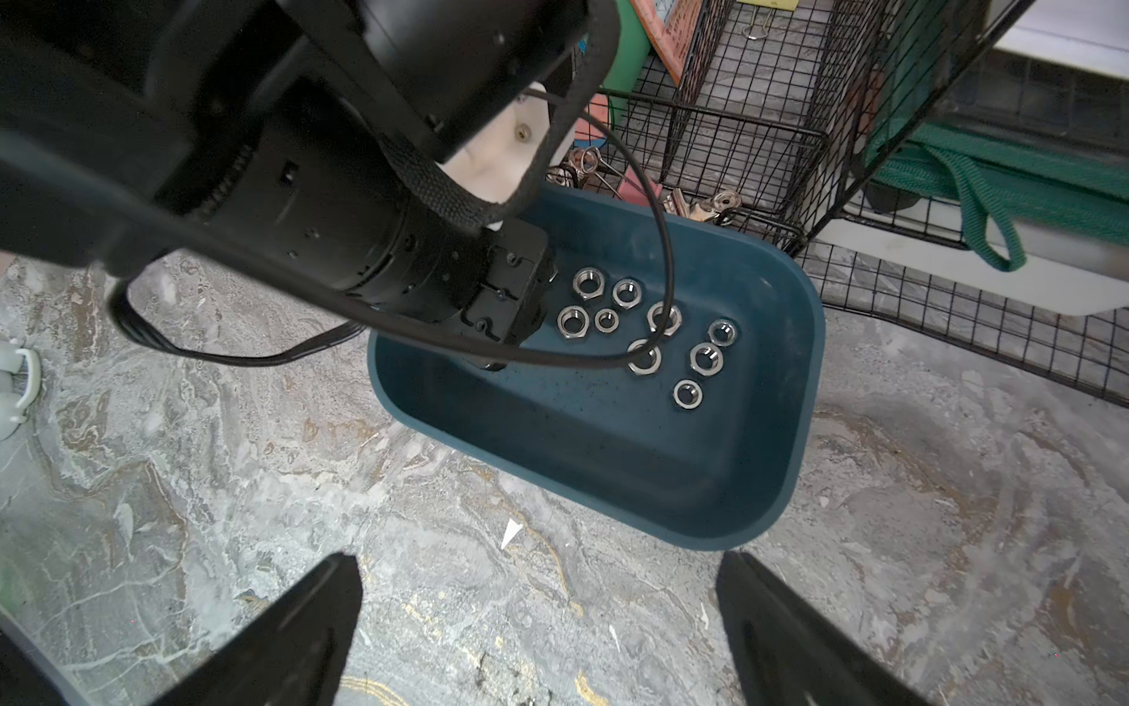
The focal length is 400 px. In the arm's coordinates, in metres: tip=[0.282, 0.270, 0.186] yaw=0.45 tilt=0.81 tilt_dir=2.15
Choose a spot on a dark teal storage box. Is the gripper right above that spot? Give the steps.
Dark teal storage box: pixel (691, 476)
Where the gripper would land: (581, 526)
Offset right in the image ≈ 0.073 m
Offset up in the image ≈ 0.029 m
Image right, in the arm's axes = (cos(yaw), sin(yaw)) = (cos(0.45), sin(0.45)) = (0.900, 0.435)
Image up, in the arm's axes = (-sin(yaw), cos(yaw)) = (-0.435, 0.900)
Move = offset right * image right + offset up * image up = 0.073 * (0.900, 0.435) + 0.029 * (-0.435, 0.900) = (0.053, 0.058) m
Goal = tip + move = (0.282, 0.270) + (0.053, 0.058) = (0.335, 0.328) m
Length of the move = sqrt(0.053^2 + 0.058^2) = 0.079 m
Lined up (within 0.02 m)? 0.079 >= 0.02, so no
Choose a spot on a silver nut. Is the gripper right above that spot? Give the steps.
Silver nut: pixel (574, 317)
Where the gripper would land: (581, 526)
Offset right in the image ≈ -0.002 m
Offset up in the image ≈ 0.136 m
Image right, in the arm's axes = (cos(yaw), sin(yaw)) = (cos(0.45), sin(0.45)) = (0.900, 0.435)
Image up, in the arm's axes = (-sin(yaw), cos(yaw)) = (-0.435, 0.900)
Move = offset right * image right + offset up * image up = -0.002 * (0.900, 0.435) + 0.136 * (-0.435, 0.900) = (-0.061, 0.122) m
Goal = tip + move = (0.282, 0.270) + (-0.061, 0.122) = (0.221, 0.392) m
Length of the move = sqrt((-0.061)^2 + 0.122^2) = 0.136 m
Lined up (within 0.02 m)? 0.136 >= 0.02, so no
